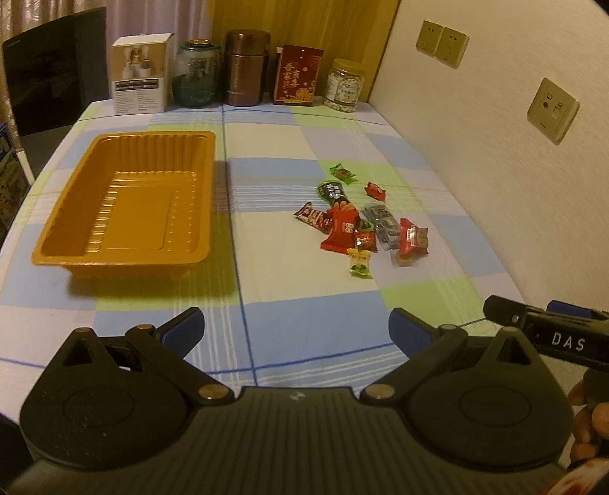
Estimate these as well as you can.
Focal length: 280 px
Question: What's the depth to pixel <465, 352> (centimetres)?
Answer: 8 centimetres

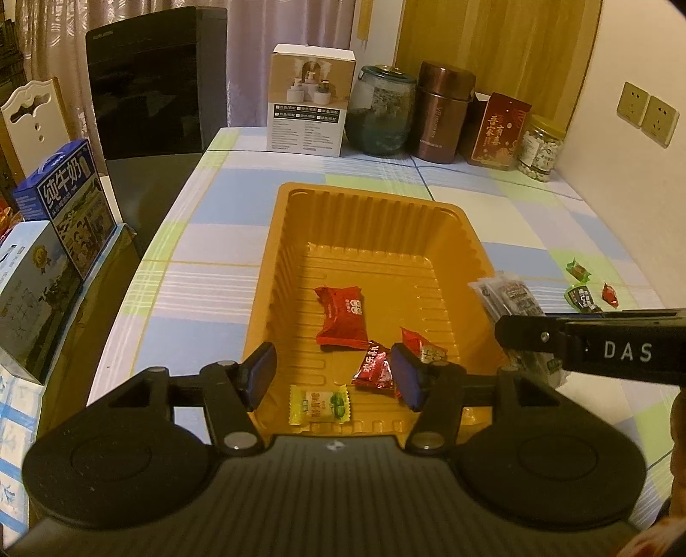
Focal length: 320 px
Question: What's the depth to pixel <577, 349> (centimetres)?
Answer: 10 centimetres

